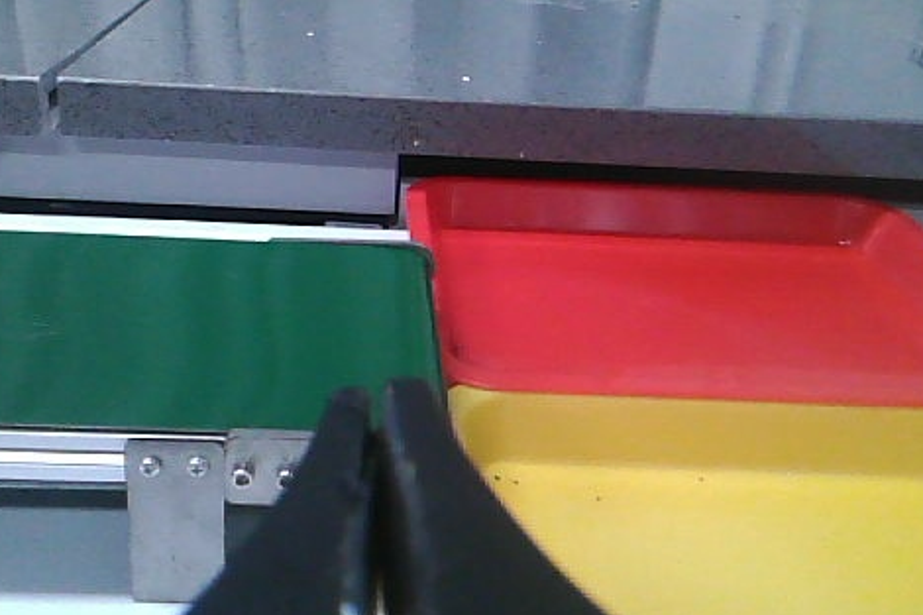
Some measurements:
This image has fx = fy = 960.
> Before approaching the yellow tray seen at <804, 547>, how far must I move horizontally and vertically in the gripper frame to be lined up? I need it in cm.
right by 16.4, down by 19.2
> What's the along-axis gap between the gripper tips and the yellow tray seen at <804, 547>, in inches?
8.4
